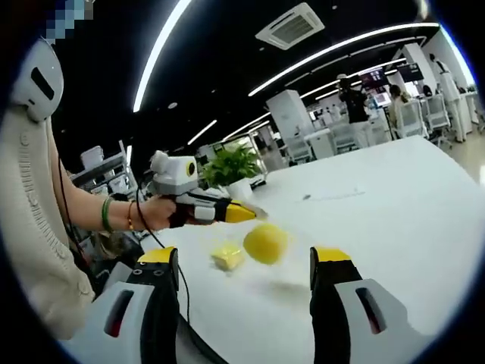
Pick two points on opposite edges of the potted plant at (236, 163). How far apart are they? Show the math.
Actual size: about 26.4 cm
Opposite edges: (224, 186), (245, 148)
Apparent size = sqrt((245 - 224)^2 + (186 - 148)^2) = 43 px
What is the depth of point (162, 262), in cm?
8.1
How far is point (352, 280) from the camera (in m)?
0.050
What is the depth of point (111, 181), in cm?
190.7
